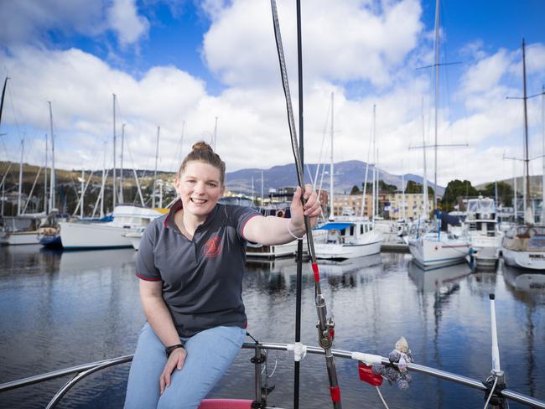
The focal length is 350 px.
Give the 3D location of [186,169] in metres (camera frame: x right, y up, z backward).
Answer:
(-0.51, 0.21, -2.11)

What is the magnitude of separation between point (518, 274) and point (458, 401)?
53.0 feet

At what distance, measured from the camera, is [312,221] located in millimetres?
1645

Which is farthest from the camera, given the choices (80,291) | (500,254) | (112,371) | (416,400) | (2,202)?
(2,202)

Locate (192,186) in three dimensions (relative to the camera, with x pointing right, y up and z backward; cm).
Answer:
(-47, 11, -209)

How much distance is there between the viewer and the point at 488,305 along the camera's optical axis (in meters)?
12.0

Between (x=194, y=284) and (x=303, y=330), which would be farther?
(x=303, y=330)

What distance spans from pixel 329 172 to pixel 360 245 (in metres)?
9.89

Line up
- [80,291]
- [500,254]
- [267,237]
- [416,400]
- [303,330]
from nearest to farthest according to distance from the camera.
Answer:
1. [267,237]
2. [416,400]
3. [303,330]
4. [80,291]
5. [500,254]

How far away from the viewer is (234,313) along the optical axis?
2127 millimetres

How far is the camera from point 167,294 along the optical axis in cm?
213

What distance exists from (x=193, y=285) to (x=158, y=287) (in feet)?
0.78

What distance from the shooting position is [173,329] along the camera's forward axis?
203 centimetres

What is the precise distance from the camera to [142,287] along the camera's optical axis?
6.91ft

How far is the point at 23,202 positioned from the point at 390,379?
75.2 m

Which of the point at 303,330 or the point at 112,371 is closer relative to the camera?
the point at 112,371

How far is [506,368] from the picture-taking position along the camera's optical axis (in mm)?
7152

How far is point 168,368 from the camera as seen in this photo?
1.87m

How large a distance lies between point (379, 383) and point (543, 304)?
45.3 feet

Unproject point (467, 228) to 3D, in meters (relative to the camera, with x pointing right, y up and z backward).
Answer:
(14.64, -1.79, -26.50)

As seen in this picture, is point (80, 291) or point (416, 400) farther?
point (80, 291)

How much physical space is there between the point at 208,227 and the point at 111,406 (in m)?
5.01

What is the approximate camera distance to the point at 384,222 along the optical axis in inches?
2272
